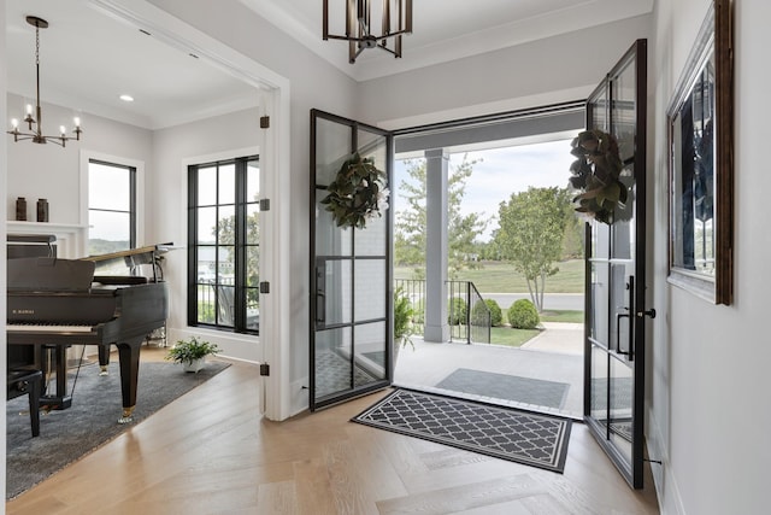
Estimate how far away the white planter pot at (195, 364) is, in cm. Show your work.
Endpoints: (181, 365), (206, 360)
True span ~ 26.0 cm
Apparent span = sqrt((206 - 181)**2 + (365 - 360)**2) = 25 px
Focal length ~ 440 px
Distance from the camera = focal length * true span / apparent span = 440 * 26.0 / 25 = 457.6 cm
